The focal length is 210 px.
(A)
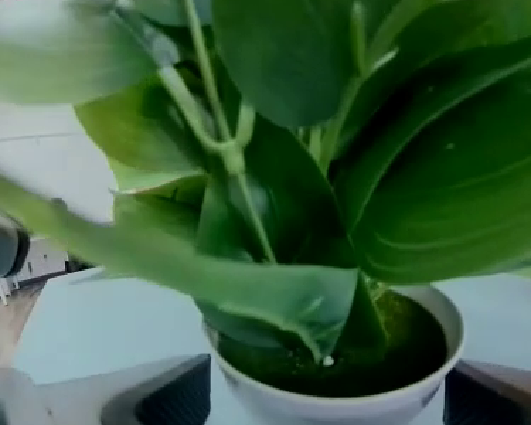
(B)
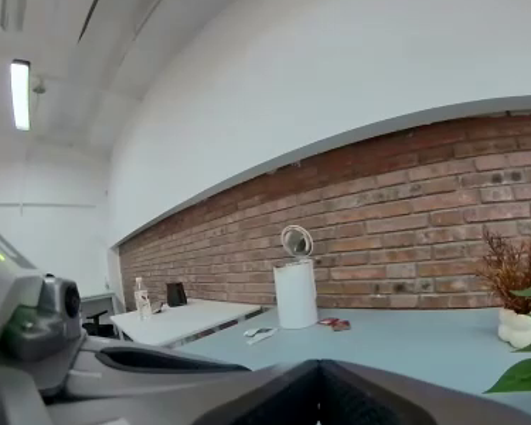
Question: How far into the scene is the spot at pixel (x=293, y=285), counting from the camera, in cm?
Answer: around 65.8 centimetres

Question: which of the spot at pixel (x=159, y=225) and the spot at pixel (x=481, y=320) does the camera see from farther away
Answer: the spot at pixel (x=159, y=225)

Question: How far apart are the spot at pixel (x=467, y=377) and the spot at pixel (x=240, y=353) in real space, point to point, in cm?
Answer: around 53.1 centimetres

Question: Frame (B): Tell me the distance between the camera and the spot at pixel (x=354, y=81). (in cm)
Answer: around 70.0 centimetres

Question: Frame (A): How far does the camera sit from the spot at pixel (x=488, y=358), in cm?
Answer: around 8.6 centimetres

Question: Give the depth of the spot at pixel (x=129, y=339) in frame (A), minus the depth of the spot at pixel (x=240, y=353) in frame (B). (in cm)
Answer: -30.1 centimetres

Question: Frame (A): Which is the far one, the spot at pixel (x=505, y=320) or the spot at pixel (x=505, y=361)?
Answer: the spot at pixel (x=505, y=320)

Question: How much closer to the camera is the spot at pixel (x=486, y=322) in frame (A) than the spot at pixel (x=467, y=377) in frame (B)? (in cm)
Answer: 5.1 centimetres

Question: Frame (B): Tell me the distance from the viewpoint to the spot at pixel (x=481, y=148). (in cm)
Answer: around 48.9 centimetres

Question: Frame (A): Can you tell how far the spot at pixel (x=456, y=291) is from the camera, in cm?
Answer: around 21.0 centimetres

